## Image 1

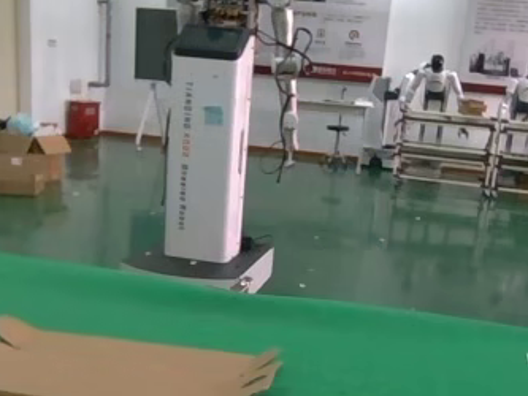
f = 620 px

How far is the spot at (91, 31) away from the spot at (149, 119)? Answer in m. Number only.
1.17
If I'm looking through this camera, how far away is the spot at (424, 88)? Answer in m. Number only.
6.10
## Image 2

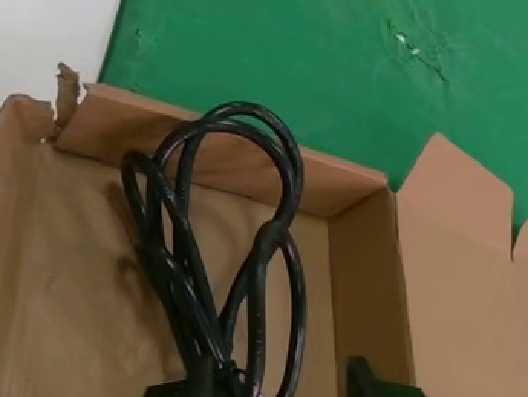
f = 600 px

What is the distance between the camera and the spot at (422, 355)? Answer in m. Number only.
0.31
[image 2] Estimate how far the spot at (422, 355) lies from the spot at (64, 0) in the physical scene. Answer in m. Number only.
0.27
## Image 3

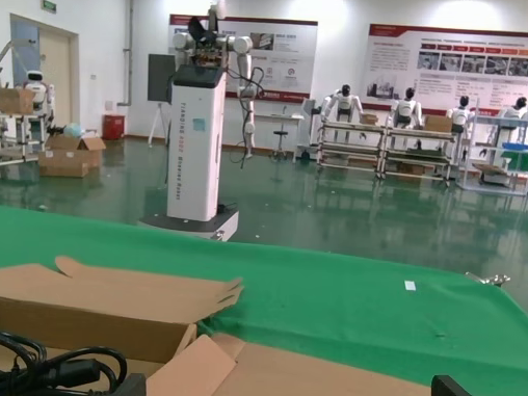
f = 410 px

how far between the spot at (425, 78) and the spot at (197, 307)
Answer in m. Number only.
6.57
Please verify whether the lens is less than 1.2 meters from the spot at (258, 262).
Yes.
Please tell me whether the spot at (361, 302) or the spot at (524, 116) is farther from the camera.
spot at (524, 116)
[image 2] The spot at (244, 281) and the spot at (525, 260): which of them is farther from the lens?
spot at (525, 260)
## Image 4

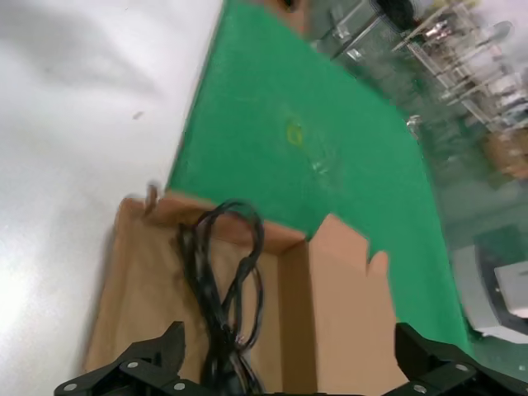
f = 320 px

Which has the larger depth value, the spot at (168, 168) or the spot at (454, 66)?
spot at (454, 66)
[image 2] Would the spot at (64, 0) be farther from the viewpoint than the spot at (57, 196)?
Yes.
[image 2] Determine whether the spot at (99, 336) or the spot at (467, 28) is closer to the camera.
spot at (99, 336)
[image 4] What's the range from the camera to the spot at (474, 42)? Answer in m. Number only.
3.85
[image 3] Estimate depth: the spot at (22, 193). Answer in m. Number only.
3.89
